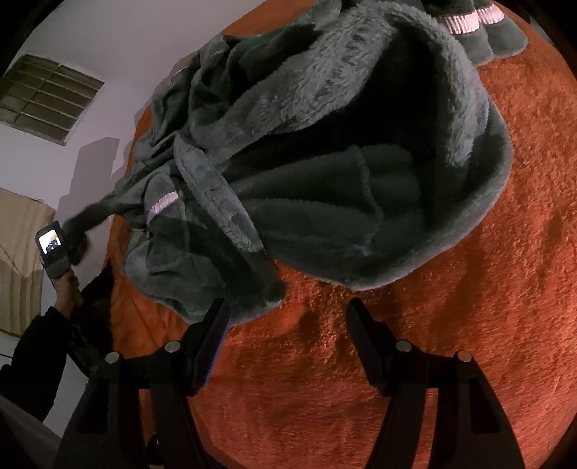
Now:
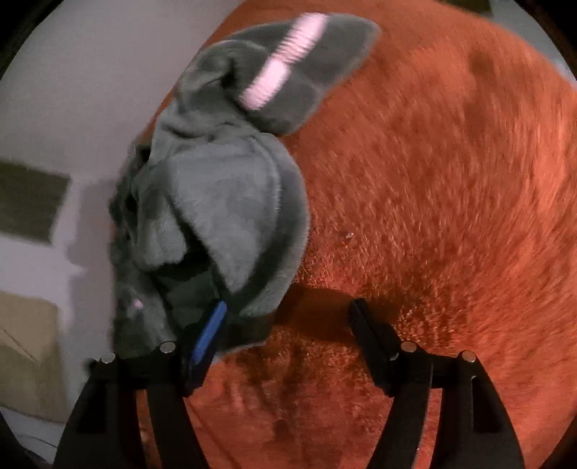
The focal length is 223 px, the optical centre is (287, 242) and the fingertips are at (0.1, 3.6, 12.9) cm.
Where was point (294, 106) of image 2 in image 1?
[479, 51]
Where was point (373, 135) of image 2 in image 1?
[531, 105]
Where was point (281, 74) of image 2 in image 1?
[476, 25]
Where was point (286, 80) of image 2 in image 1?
[475, 31]
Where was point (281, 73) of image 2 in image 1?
[477, 25]
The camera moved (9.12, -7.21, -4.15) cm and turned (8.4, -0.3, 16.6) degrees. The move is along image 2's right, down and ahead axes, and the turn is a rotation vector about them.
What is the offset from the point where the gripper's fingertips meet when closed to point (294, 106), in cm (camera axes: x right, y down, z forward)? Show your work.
Match in image 1: (479, 51)
Lens distortion: too large to triangulate
Depth ≈ 13.7 cm
Right of the camera ≈ 0.5 cm
Down from the camera ≈ -9.6 cm
From the fingertips = (right, down, depth) - fingertips = (0.5, -9.6, 13.7) - (0.1, 3.6, 12.9) = (0.4, -13.2, 0.8) cm
Would closing now pinch that exact spot? no
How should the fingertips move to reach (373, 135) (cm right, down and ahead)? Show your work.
Match in image 1: (531, 105)
Lens distortion: too large to triangulate
Depth ≈ 11.1 cm
Right of the camera ≈ 5.0 cm
Down from the camera ≈ -6.2 cm
From the fingertips = (right, down, depth) - fingertips = (5.0, -6.2, 11.1) - (0.1, 3.6, 12.9) = (4.9, -9.8, -1.8) cm
Would closing now pinch that exact spot? no
